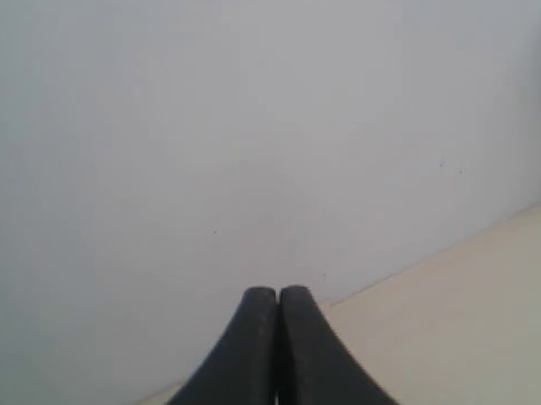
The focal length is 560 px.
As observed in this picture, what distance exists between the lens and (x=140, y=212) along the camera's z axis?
64.8cm

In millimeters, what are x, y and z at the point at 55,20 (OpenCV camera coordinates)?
(-220, -187, 567)

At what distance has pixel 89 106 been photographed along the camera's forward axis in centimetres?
60.5

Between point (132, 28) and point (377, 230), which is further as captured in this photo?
point (377, 230)

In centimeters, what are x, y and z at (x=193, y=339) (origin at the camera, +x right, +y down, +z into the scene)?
(-9.7, 17.2, 71.8)

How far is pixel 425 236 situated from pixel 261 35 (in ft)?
0.968

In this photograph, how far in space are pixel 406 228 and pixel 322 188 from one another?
109mm

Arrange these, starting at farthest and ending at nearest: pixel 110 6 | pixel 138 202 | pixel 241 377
pixel 138 202, pixel 110 6, pixel 241 377

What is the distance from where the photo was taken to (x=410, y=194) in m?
0.631

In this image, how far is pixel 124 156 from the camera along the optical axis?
62.4cm

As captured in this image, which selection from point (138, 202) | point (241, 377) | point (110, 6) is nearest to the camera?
point (241, 377)

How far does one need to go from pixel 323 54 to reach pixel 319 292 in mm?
288

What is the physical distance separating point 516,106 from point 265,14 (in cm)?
28.2

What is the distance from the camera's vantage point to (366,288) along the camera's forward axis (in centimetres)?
67.8

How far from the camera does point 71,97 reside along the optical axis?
60.2 centimetres

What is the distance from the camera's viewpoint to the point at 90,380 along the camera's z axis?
73.0 cm

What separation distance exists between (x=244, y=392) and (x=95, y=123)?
578 millimetres

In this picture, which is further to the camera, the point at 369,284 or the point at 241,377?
the point at 369,284

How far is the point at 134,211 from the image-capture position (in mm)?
648

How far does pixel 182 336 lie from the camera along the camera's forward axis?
71.4 cm

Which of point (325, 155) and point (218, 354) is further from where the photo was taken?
point (325, 155)

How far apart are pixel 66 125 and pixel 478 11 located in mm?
453

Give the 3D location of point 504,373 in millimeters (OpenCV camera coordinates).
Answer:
(179, 131, 437)
